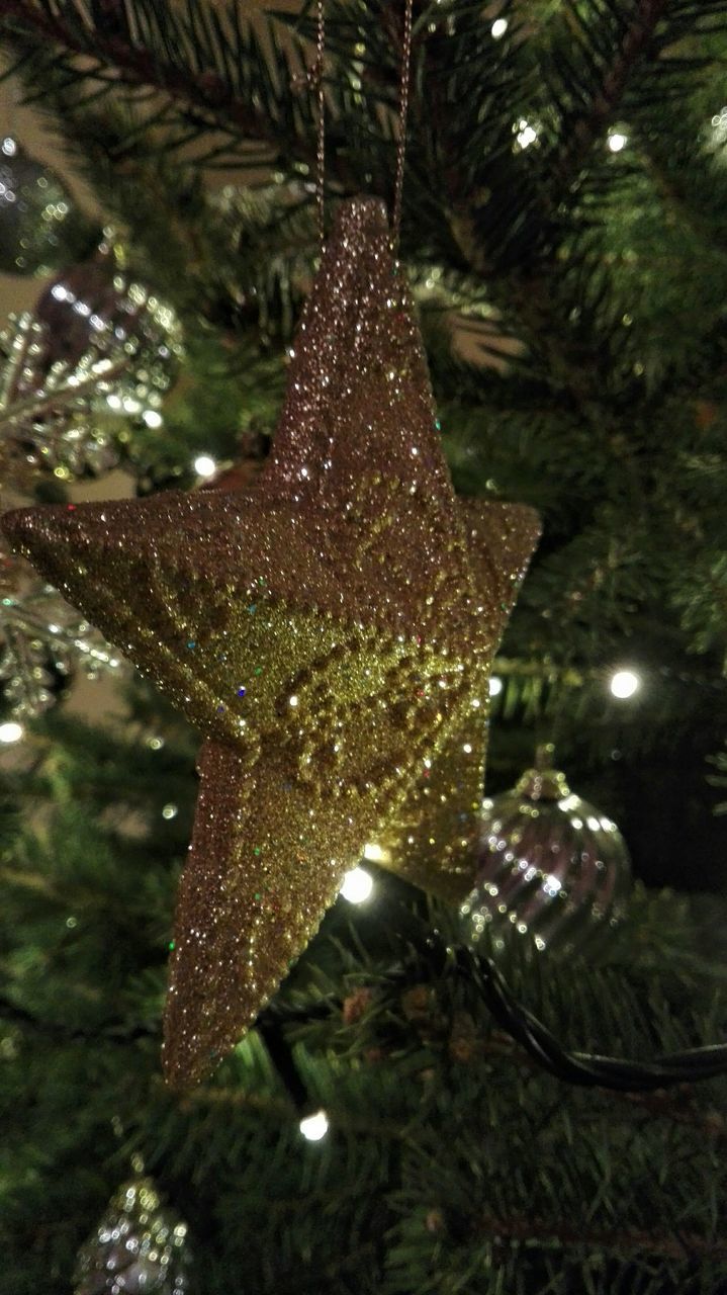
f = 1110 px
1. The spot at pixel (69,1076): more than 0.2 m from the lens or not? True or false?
True
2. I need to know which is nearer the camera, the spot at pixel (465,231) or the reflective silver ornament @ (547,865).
The spot at pixel (465,231)
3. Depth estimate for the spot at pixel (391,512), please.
0.276 m
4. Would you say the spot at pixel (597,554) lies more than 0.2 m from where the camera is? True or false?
True
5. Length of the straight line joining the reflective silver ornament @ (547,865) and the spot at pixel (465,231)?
0.207 m
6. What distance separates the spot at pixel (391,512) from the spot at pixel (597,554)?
0.110 m
